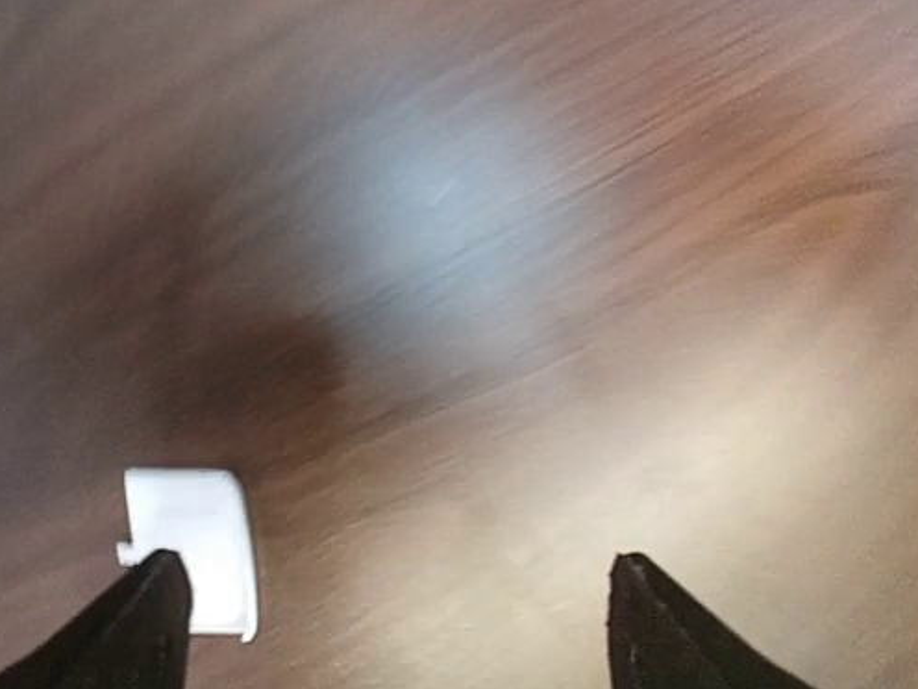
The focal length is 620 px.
the small white cover seen at (187,512) side relative to gripper (left/right)	left
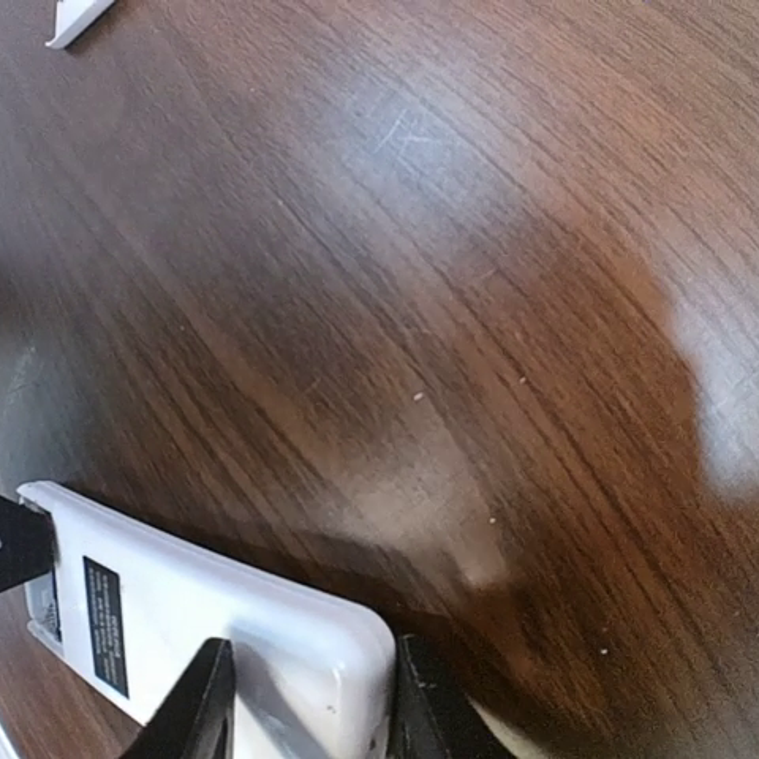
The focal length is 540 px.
the dark label seen at (101,581) side relative to gripper (left/right)	left
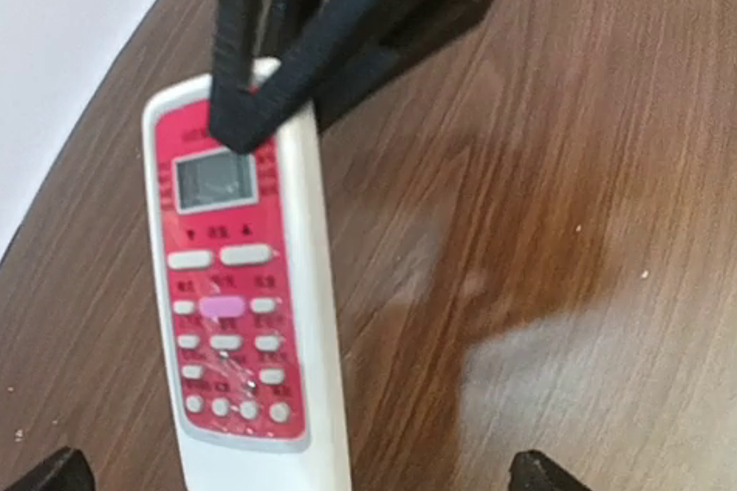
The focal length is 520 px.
the remote control seen at (237,222) side relative to gripper (left/right)	left
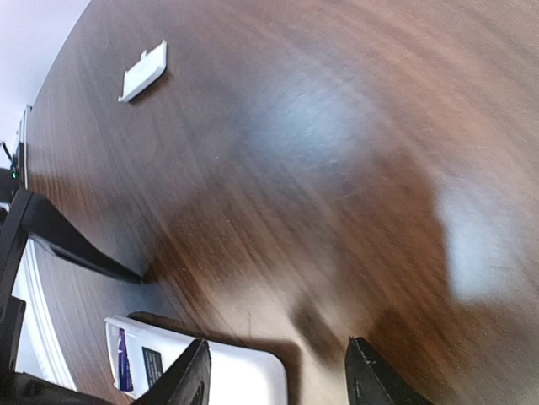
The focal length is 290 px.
the dark label seen at (152,358) side relative to gripper (left/right)	left
